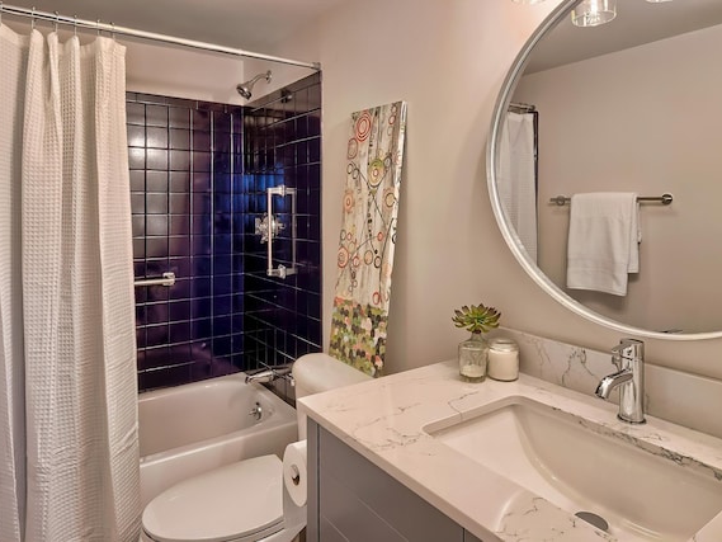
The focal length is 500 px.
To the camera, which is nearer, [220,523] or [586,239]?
[586,239]

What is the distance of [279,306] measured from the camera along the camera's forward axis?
2.59 metres

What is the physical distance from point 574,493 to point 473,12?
1279 millimetres

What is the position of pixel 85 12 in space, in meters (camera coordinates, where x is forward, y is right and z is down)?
(2.29, -1.26, -1.19)

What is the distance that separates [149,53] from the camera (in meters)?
2.60

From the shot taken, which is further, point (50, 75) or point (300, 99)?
point (300, 99)

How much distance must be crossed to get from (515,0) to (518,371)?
0.94m

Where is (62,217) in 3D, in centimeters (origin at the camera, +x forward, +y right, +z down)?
(164, -98, -18)

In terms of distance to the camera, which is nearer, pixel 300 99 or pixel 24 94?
pixel 24 94

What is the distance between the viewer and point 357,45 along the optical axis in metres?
1.94

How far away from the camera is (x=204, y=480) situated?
69.7 inches

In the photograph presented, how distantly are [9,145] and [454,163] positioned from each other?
1384 millimetres

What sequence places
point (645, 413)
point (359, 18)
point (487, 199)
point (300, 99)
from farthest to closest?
point (300, 99), point (359, 18), point (487, 199), point (645, 413)

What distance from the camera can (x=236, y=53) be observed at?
2.05 metres

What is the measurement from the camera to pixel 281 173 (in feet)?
8.37

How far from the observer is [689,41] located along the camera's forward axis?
997mm

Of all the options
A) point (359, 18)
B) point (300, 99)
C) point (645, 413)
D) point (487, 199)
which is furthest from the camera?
point (300, 99)

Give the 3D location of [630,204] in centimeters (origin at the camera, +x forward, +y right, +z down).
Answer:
(110, 61, -15)

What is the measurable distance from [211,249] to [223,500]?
1532 millimetres

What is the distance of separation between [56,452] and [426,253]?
138cm

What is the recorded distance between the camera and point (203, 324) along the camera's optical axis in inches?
113

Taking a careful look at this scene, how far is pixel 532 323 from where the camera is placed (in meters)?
1.32

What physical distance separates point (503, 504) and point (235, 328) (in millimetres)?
2429
